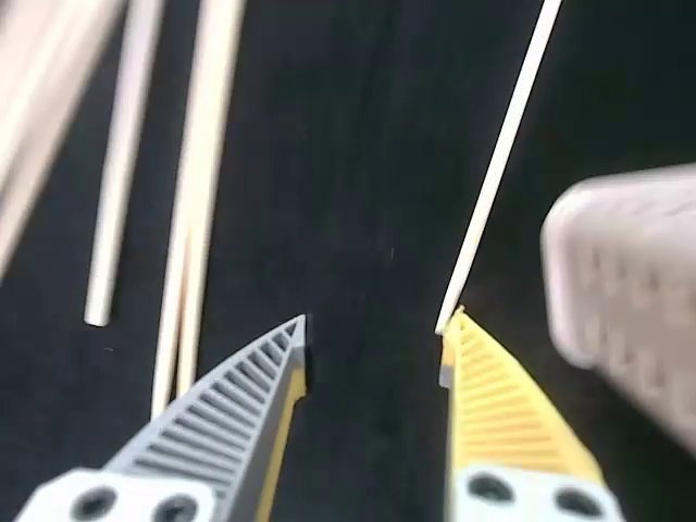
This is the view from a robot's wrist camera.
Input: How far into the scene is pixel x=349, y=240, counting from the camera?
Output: I'd estimate 19.7 cm.
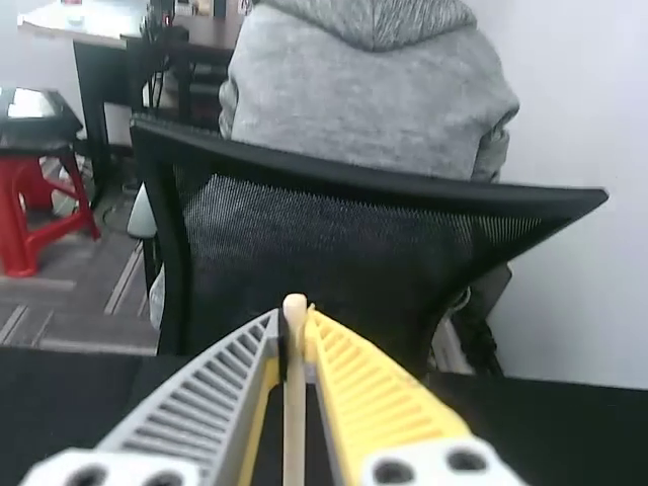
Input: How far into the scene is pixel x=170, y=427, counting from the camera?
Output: I'd estimate 8.6 cm.
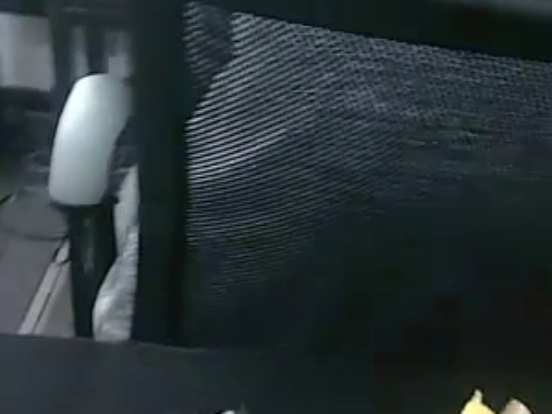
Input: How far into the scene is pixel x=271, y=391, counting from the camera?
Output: I'd estimate 45.5 cm.
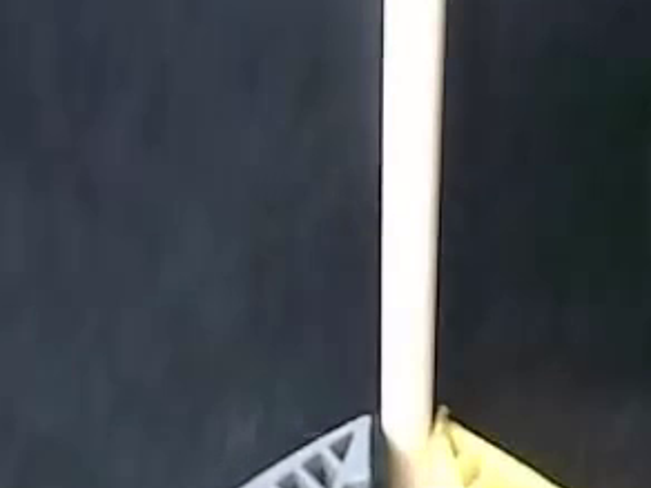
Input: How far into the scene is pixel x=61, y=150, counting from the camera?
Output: I'd estimate 14.9 cm.
